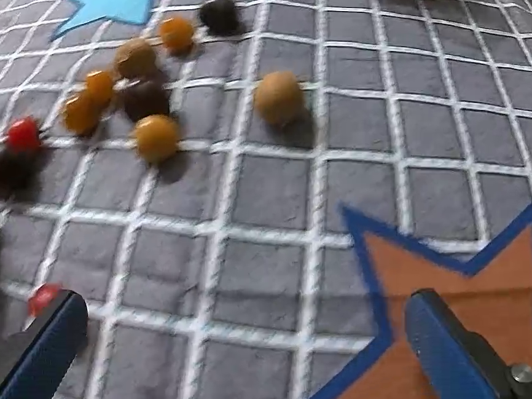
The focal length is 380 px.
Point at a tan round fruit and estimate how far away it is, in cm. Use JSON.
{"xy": [279, 99], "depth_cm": 16.7}
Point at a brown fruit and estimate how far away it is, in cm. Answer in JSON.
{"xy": [136, 55], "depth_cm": 19.3}
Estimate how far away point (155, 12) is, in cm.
25.0
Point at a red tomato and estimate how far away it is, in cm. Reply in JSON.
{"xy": [23, 133], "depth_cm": 17.9}
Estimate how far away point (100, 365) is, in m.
0.128
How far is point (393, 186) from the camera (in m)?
0.160
